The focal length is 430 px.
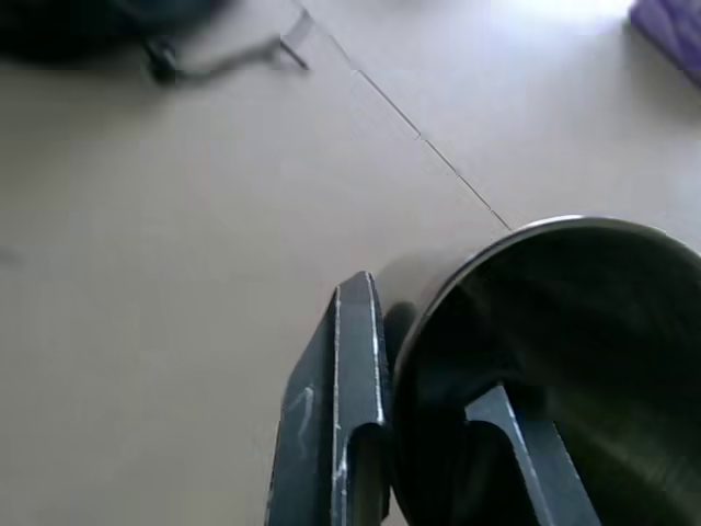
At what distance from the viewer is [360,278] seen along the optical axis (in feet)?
0.265

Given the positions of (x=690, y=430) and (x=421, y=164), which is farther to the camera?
(x=421, y=164)

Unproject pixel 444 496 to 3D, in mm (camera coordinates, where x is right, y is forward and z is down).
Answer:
(15, 66, 36)

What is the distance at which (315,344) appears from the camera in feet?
0.229

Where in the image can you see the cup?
(593, 329)

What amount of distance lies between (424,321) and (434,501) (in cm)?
2.8

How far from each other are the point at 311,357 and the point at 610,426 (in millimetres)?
76

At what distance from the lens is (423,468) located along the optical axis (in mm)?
67

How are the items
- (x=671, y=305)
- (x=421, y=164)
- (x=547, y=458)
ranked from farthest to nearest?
1. (x=421, y=164)
2. (x=671, y=305)
3. (x=547, y=458)

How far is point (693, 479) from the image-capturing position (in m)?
0.087

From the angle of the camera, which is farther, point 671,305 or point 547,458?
point 671,305

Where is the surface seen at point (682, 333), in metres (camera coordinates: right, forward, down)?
(0.065, 0.082, 0.014)

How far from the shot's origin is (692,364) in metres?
0.085

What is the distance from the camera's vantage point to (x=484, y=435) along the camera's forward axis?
0.060 metres

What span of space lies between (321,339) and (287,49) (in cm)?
25.2

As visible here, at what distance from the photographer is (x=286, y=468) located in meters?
0.056

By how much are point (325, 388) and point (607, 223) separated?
0.175ft

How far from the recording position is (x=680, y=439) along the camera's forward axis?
0.089 m
